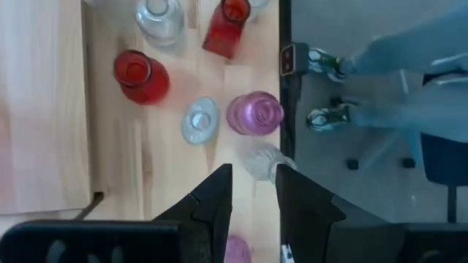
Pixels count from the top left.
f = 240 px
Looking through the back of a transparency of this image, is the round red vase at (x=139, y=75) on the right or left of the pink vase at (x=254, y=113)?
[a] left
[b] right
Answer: [b] right
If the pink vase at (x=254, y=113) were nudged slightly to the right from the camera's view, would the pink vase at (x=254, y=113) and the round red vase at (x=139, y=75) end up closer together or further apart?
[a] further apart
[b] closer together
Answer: [a] further apart
